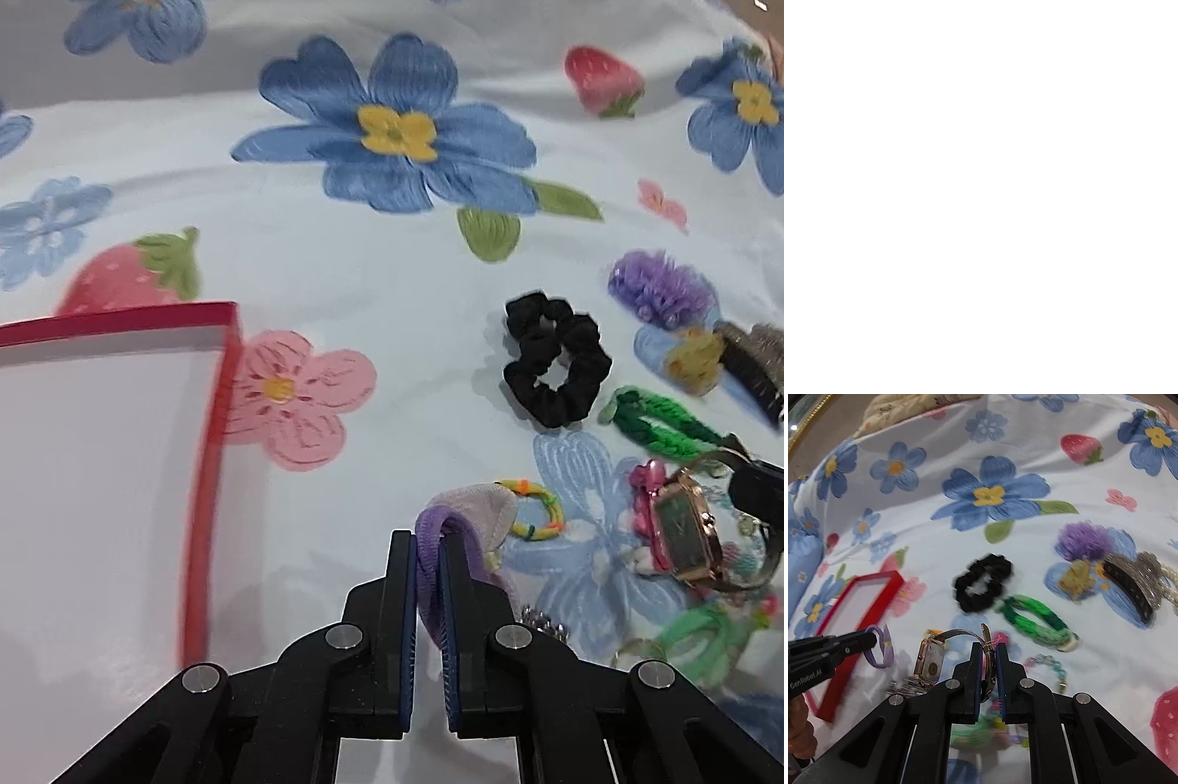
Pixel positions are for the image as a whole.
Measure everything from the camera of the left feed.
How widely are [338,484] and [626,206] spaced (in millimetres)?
424

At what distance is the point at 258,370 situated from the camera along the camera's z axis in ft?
0.740

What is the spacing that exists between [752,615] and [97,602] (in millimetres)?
301

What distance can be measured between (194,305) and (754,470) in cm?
26.0

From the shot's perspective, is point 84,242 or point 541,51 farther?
point 541,51

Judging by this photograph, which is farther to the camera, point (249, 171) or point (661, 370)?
point (249, 171)

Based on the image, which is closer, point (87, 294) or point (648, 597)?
point (648, 597)

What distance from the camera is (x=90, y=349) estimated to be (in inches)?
8.73

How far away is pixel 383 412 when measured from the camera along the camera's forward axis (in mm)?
217

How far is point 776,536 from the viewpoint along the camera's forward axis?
13.5cm

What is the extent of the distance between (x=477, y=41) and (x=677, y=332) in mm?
369

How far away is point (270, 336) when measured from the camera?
0.240 meters

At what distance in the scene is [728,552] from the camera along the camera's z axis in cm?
18.6

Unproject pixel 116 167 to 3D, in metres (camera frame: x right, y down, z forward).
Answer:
(-0.226, -0.186, 0.299)

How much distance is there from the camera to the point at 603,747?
1.63 inches

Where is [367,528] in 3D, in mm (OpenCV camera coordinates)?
(-10, 54, 180)

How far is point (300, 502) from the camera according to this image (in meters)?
0.184
